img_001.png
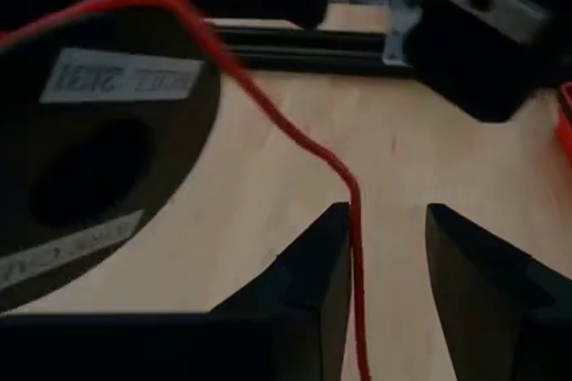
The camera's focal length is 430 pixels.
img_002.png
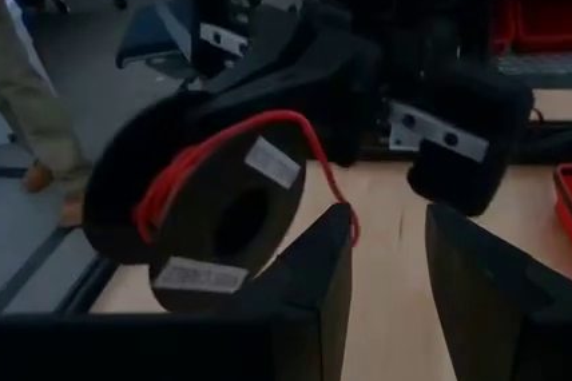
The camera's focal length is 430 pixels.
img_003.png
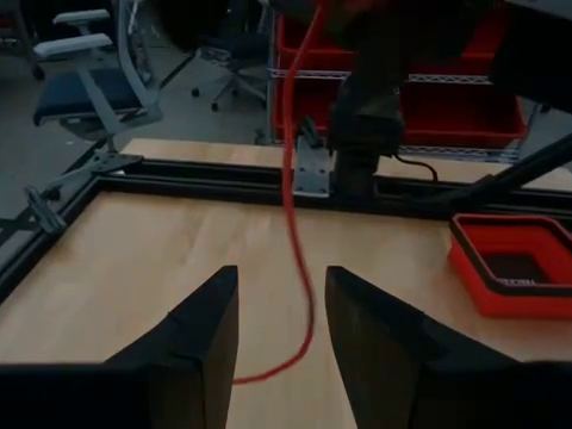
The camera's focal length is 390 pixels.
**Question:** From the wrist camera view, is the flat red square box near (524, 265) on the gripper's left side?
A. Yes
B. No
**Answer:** B.

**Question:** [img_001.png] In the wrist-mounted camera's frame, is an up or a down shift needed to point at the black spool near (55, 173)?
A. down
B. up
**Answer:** B.

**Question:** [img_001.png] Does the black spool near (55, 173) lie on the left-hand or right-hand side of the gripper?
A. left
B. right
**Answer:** A.

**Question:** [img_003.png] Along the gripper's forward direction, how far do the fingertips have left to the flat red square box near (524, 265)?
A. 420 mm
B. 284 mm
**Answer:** B.

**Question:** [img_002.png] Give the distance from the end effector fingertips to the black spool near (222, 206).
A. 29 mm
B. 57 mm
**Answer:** B.

